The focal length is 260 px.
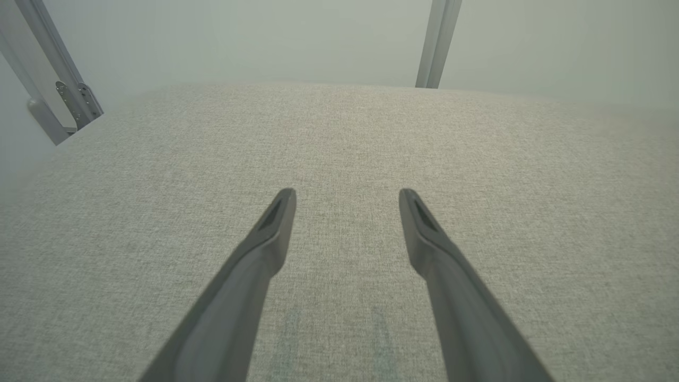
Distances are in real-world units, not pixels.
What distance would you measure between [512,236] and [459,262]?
14.9 cm

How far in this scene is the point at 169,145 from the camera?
263 millimetres

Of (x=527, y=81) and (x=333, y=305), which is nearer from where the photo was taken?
(x=333, y=305)

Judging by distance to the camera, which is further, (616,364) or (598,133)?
(598,133)

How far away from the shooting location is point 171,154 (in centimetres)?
25.1

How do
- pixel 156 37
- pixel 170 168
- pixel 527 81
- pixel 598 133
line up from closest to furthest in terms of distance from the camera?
pixel 170 168 < pixel 598 133 < pixel 156 37 < pixel 527 81

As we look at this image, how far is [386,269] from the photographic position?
0.168 metres

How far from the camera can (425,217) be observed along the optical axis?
8.7 cm

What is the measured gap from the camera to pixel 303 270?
166 mm

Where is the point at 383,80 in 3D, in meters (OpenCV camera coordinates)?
(0.123, -0.279, 0.711)

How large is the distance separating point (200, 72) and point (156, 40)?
125 millimetres

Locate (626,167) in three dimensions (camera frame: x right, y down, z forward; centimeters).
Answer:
(29.4, -1.4, 24.9)

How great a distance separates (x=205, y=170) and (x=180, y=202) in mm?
40

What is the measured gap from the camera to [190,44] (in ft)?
2.153

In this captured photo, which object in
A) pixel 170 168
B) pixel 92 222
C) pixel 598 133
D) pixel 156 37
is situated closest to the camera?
pixel 92 222

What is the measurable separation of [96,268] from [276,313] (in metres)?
0.126

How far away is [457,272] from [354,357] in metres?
0.099

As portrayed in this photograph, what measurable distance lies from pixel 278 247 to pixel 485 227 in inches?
6.64

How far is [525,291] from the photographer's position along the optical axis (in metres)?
0.158

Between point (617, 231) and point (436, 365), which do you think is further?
point (617, 231)

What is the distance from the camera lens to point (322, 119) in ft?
0.997

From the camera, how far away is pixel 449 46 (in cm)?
66.1

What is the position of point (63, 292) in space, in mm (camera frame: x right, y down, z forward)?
(-173, 70, 151)
